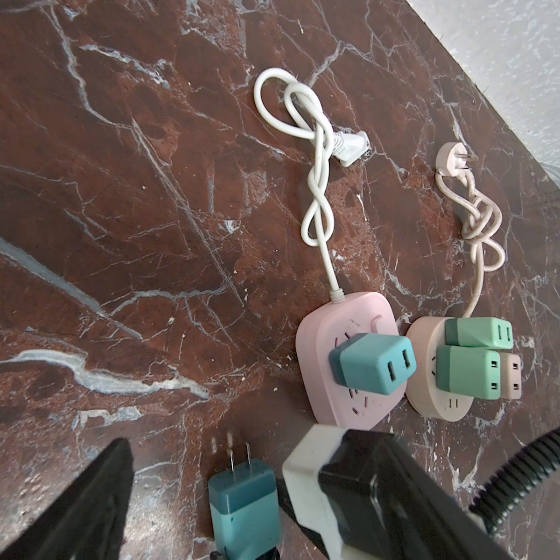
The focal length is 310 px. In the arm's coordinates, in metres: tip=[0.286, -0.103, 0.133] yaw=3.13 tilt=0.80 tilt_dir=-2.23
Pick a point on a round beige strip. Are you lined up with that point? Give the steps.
Round beige strip: pixel (436, 407)
Spot straight below the gripper: (148, 390)
Offset right in the image ~ 0.270 m
Offset up in the image ~ -0.036 m
Image right, in the arm's axes = (cos(yaw), sin(yaw)) = (cos(3.13), sin(3.13)) = (-1.000, 0.012)
Image up, in the arm's axes = (-sin(yaw), cos(yaw)) = (-0.012, -1.000)
Move = offset right * image right + offset up * image up = 0.270 * (-1.000, 0.012) + (-0.036) * (-0.012, -1.000) = (-0.270, 0.039) m
Goal = tip + move = (0.286, -0.103) + (-0.270, 0.039) = (0.016, -0.064) m
Length of the move = sqrt((-0.270)**2 + 0.039**2) = 0.273 m
Lined up (within 0.02 m)? 0.273 >= 0.02, so no
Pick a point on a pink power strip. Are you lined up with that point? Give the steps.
Pink power strip: pixel (325, 338)
Spot straight below the gripper: (148, 390)
Offset right in the image ~ 0.122 m
Offset up in the image ~ 0.029 m
Image right, in the arm's axes = (cos(yaw), sin(yaw)) = (cos(3.13), sin(3.13)) = (-1.000, 0.012)
Image up, in the arm's axes = (-sin(yaw), cos(yaw)) = (-0.012, -1.000)
Move = offset right * image right + offset up * image up = 0.122 * (-1.000, 0.012) + 0.029 * (-0.012, -1.000) = (-0.122, -0.028) m
Goal = tip + move = (0.286, -0.103) + (-0.122, -0.028) = (0.164, -0.131) m
Length of the move = sqrt((-0.122)**2 + (-0.028)**2) = 0.125 m
Lined up (within 0.02 m)? 0.125 >= 0.02, so no
